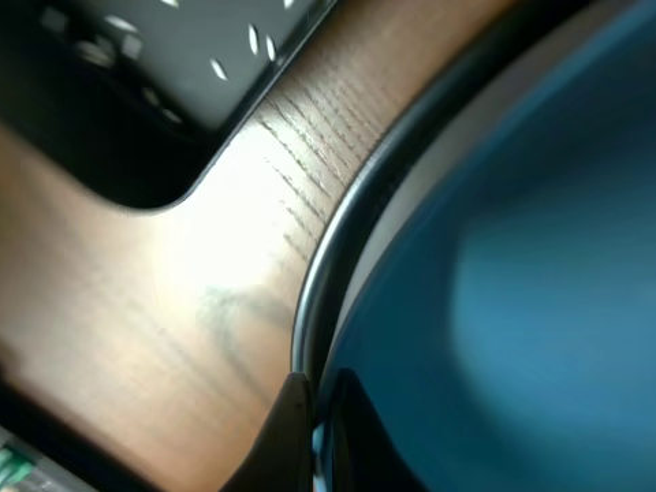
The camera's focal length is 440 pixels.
Compute the depth of pixel (89, 431) in camera coordinates. I need it in mm. Reply in plain English. -> 271 mm from the camera.
Looking at this photo, would you say pixel (350, 112) is nearer to the camera than pixel (10, 362)? -> yes
What distance is pixel (64, 317) from the camera at, in mm? Reply in plain English. -> About 221 mm from the camera.
From pixel (350, 112), how far is pixel (93, 264), in mm? Reply in plain English. -> Best guess: 137 mm.
Pixel (93, 264) is how far from the camera, in mm? Reply in plain English. -> I'd say 199 mm.
How far does pixel (70, 384) lie from the point of view of this shot, in mm? Reply in plain English. -> About 250 mm from the camera.
i need the depth for pixel (29, 310)
I need it in mm. Reply in plain English. -> Depth: 224 mm.
